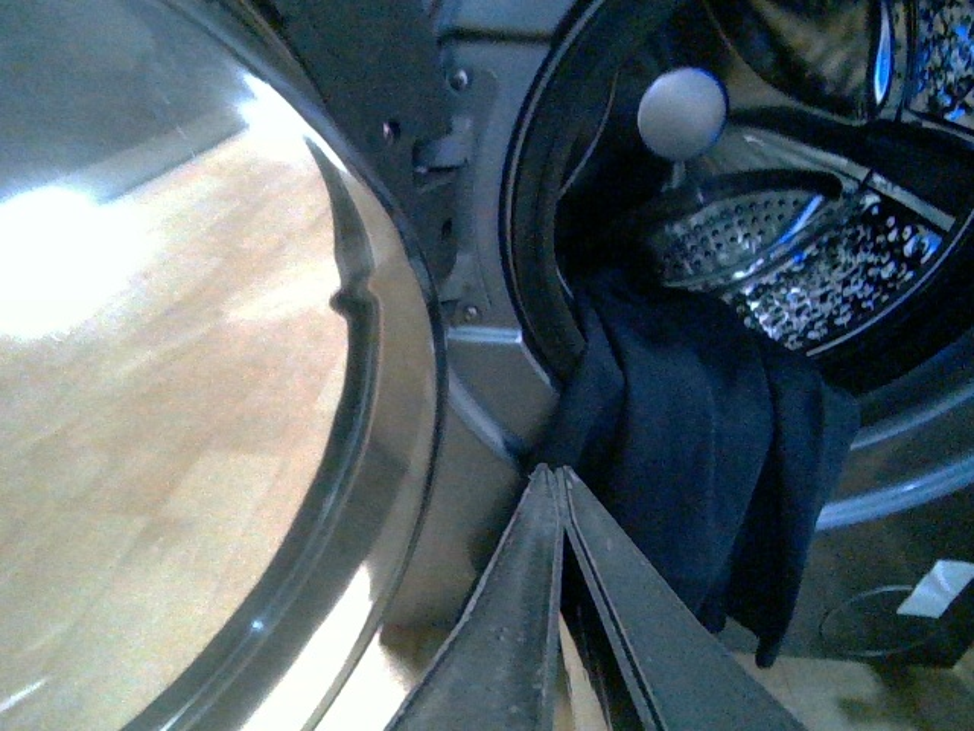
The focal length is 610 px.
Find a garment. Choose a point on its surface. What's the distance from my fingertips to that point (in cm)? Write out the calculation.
Where the fingertips would meet: pixel (548, 484), depth ≈ 10.2 cm
Garment: pixel (693, 442), depth ≈ 45.9 cm
Ahead = object depth - fingertip depth = 45.9 - 10.2 = 35.7 cm
Right of the fingertips ≈ 14.6 cm
Down from the fingertips ≈ 3.3 cm
Total distance = √(ahead² + right² + down²) = √(35.7² + 14.6² + 3.3²) = 38.7 cm
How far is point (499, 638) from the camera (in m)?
0.063
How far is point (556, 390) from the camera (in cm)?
45.7
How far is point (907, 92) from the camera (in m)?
0.687
